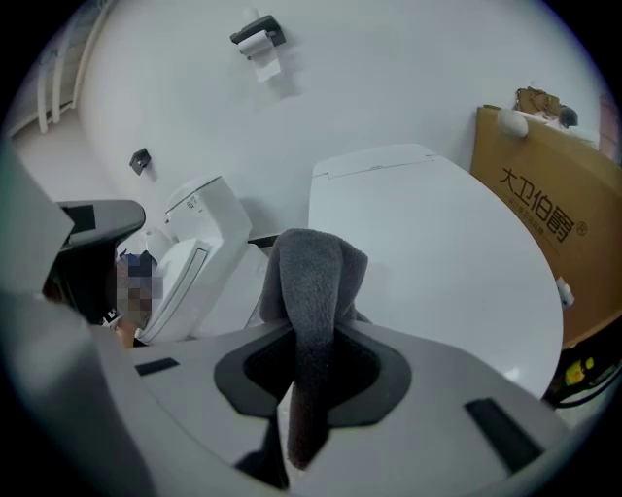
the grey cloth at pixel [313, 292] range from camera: 3.4 inches
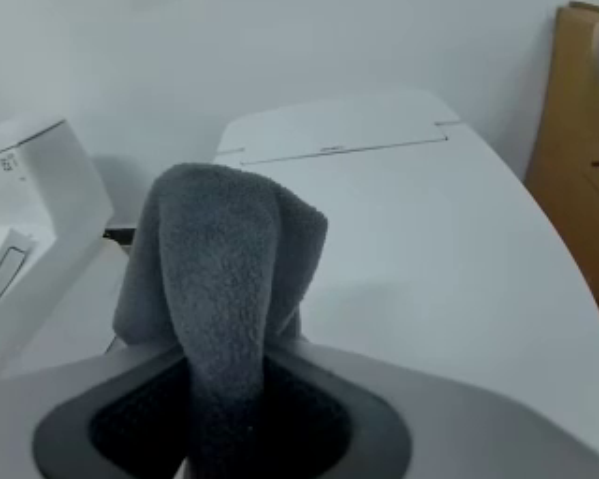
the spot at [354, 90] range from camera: 23.9 inches
